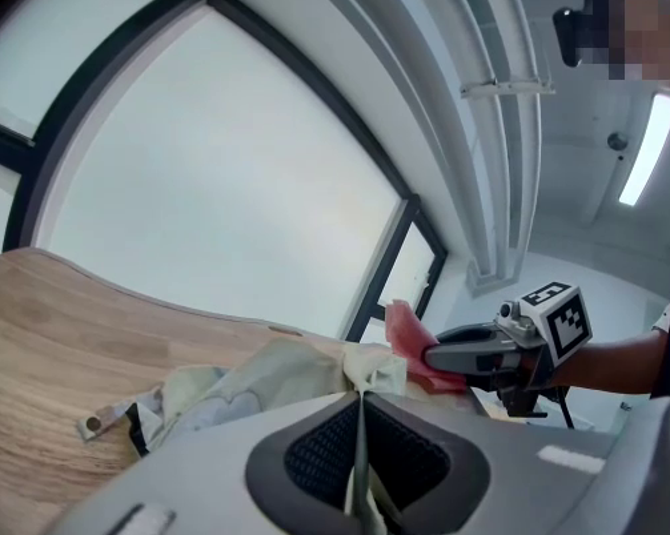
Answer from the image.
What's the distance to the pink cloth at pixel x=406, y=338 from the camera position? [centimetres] About 21.1 cm.
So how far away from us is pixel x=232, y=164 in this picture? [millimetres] 737 mm.
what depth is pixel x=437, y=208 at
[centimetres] Estimated at 135.2 cm.
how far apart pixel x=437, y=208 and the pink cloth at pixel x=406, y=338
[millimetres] approx 1424 mm
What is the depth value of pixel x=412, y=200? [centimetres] I'd say 135.4 cm.
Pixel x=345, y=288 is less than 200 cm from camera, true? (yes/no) yes
